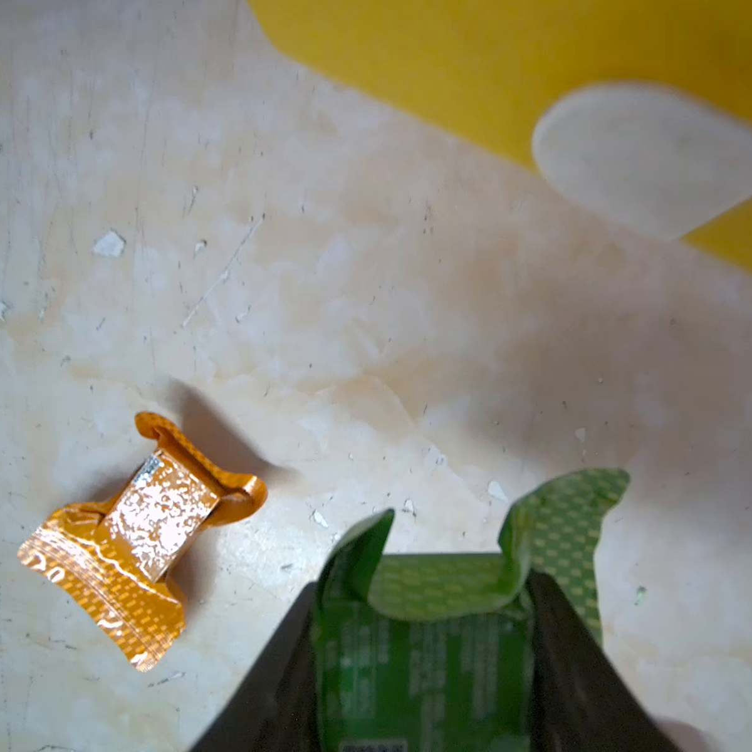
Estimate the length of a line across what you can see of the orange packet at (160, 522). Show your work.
Real size: about 7.7 cm
Edges: (84, 609), (213, 463)
Size in the image = sqrt((213 - 84)^2 + (609 - 463)^2) = 195 px
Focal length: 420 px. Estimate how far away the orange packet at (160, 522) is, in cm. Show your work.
Depth = focal length * real size / size in the image = 420 * 7.7 / 195 = 16.6 cm
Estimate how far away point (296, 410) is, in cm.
18.7
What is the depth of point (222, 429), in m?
0.186
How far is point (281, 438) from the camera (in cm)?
18.6
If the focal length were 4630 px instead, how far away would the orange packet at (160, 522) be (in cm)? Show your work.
Depth = focal length * real size / size in the image = 4630 * 7.7 / 195 = 182.8 cm
